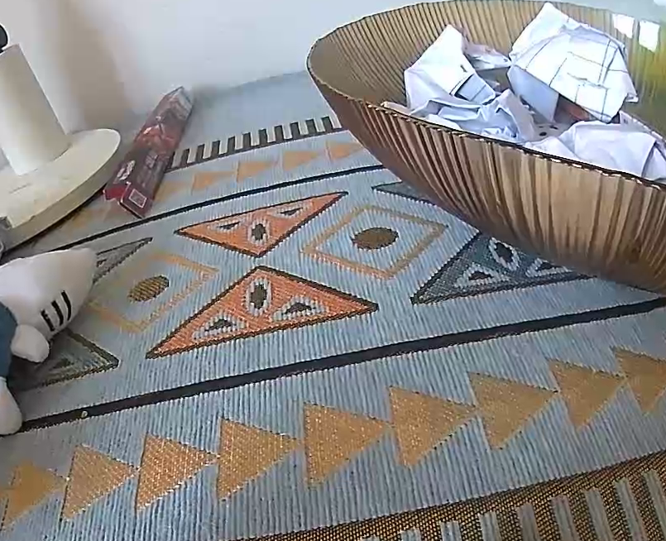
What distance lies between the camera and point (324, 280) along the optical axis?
0.655ft

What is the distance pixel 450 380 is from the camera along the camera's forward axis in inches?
6.04

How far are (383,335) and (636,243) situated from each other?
90 millimetres

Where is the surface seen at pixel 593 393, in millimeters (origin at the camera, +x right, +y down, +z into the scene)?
(82, 32, 142)

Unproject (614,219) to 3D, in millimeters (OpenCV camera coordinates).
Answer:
(69, -17, 113)

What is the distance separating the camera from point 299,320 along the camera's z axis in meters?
0.183

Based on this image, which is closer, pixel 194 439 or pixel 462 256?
pixel 194 439

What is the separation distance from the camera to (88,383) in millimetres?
174

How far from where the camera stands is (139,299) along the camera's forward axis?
0.209 m

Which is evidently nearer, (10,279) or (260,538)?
(260,538)

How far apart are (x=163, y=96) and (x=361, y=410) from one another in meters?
0.354

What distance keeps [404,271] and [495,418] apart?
73 millimetres

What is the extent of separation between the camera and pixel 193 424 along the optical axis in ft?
0.498

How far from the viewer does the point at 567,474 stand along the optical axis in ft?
0.401

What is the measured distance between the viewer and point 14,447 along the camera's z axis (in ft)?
0.506

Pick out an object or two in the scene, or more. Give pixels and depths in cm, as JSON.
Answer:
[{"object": "ribbed woven mat", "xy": [339, 492], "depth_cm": 12.8}]

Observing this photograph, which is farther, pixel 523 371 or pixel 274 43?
pixel 274 43

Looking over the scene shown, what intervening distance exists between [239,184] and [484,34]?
0.178 metres
